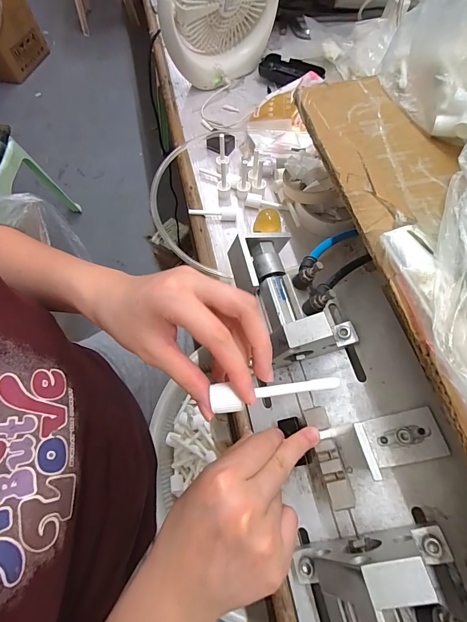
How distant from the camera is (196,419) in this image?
53.3 cm

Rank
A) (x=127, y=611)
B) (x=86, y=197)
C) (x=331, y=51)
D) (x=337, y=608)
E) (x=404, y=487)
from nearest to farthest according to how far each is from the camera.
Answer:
(x=127, y=611), (x=337, y=608), (x=404, y=487), (x=331, y=51), (x=86, y=197)

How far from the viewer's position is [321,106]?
333 mm

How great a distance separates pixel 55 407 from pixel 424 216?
1.051 ft

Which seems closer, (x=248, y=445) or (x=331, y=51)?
(x=248, y=445)

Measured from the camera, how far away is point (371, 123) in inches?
12.64

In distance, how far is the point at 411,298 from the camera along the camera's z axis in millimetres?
241

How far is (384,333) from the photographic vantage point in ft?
1.078

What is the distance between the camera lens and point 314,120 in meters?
0.327

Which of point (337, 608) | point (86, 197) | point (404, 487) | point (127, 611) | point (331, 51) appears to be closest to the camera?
point (127, 611)

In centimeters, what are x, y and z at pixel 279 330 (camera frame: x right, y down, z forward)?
(3.8, 1.2, 29.1)

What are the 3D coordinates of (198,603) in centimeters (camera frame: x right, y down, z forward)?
(-2.2, 16.6, 22.5)

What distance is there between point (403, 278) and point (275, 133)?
1.131 feet

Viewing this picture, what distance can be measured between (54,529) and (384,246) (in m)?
0.289

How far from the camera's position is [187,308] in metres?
0.204

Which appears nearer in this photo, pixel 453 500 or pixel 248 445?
pixel 248 445

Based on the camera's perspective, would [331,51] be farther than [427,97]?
Yes

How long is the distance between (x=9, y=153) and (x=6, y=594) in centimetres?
105.8

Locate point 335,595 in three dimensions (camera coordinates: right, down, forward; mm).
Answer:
(65, 182, 257)

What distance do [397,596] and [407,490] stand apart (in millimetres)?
84

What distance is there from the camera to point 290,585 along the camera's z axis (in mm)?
306

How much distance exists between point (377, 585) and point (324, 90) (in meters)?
0.417

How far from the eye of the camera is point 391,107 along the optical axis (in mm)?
328
